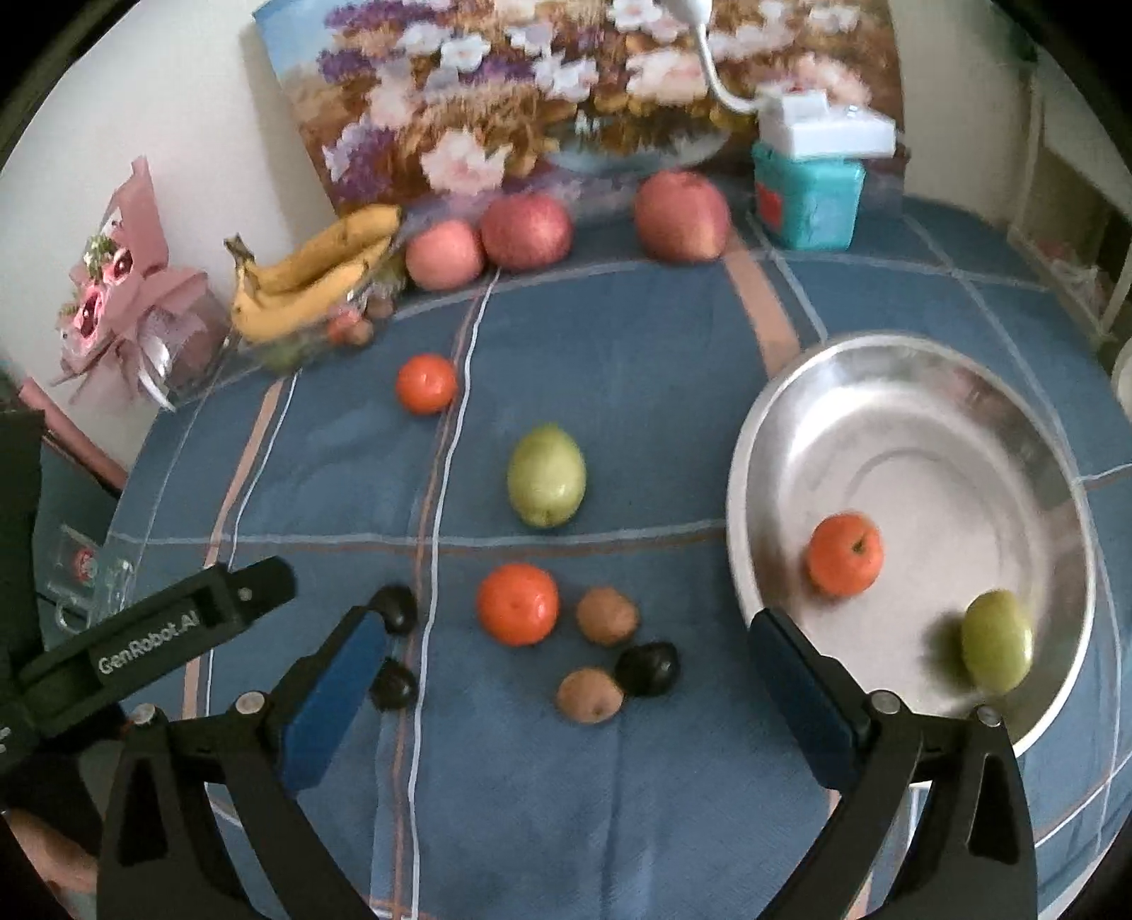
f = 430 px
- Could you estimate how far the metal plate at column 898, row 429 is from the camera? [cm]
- In camera coordinates, the metal plate at column 898, row 429 has a depth of 18.7 centimeters.
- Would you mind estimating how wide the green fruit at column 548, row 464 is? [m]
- The width across the green fruit at column 548, row 464 works out to 0.036 meters.
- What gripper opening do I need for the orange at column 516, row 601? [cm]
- A grasp on the orange at column 516, row 601 requires a jaw opening of about 3.4 centimeters.
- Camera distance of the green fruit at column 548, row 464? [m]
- The camera sees the green fruit at column 548, row 464 at a depth of 0.195 meters.
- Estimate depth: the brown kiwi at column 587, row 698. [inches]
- Measured from the camera, the brown kiwi at column 587, row 698 is 6.1 inches away.
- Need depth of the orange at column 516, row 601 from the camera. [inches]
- The camera is separated from the orange at column 516, row 601 by 6.7 inches.
